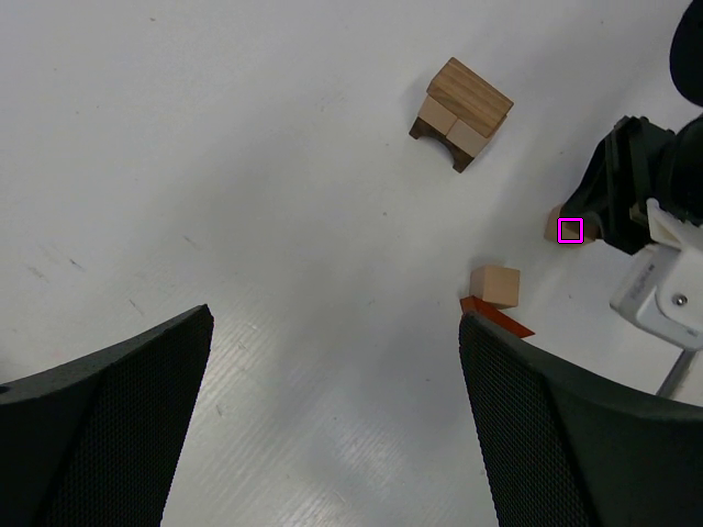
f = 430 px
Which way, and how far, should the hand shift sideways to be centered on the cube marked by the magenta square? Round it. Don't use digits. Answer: right: seven inches
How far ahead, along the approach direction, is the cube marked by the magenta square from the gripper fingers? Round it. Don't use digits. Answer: seven inches
